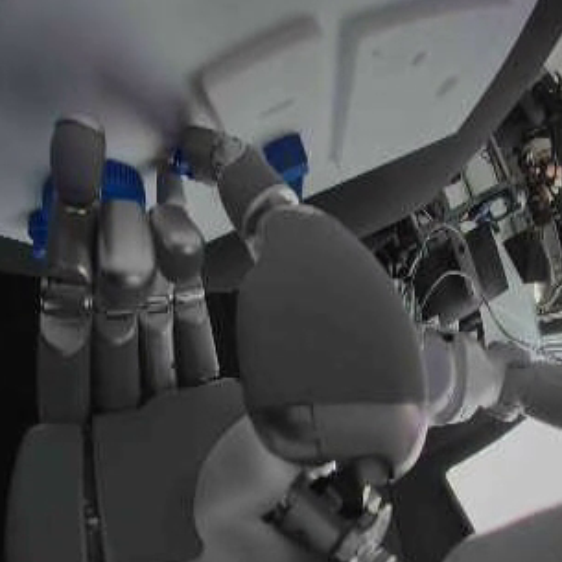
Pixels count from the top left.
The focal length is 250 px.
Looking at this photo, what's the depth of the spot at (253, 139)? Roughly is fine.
12 cm
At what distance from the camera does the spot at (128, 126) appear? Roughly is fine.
8 cm
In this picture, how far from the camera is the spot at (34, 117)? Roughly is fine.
5 cm
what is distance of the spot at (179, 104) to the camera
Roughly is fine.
9 cm
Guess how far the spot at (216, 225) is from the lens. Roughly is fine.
22 cm
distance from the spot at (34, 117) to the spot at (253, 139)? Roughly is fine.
11 cm
